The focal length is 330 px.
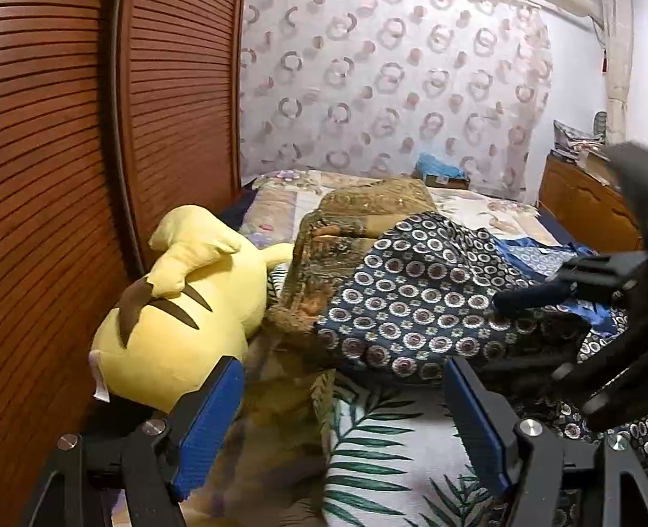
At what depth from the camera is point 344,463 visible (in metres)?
0.179

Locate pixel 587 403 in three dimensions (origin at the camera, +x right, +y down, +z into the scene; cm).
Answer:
(11.1, 5.8, 9.5)

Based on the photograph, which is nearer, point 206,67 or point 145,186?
point 145,186

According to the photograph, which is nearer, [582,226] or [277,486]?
[277,486]

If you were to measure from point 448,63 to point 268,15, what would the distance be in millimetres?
1218

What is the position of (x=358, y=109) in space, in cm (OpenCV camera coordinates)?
(21.1, -100.4, 196.3)

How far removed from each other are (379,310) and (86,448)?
8.34 inches

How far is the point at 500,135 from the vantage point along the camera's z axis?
6.291ft

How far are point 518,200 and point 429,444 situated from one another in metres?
2.446

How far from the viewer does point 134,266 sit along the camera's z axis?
669 millimetres

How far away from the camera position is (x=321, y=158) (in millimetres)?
2136

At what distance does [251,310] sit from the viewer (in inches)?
22.13

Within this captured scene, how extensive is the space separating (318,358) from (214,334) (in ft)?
0.829

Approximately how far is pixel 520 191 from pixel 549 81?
0.901 m

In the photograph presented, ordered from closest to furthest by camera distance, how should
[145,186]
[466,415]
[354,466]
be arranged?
[466,415], [354,466], [145,186]

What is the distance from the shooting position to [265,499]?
335 mm

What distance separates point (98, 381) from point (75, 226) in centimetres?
28.6

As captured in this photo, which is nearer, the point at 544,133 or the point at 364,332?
the point at 364,332

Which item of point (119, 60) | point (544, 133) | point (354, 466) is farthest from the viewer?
point (544, 133)

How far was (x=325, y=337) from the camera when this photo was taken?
0.231 metres

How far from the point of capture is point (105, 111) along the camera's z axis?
1.597ft

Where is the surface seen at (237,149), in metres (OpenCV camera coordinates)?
(-0.351, -0.460, 1.241)

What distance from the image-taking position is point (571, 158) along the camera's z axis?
1.705 m
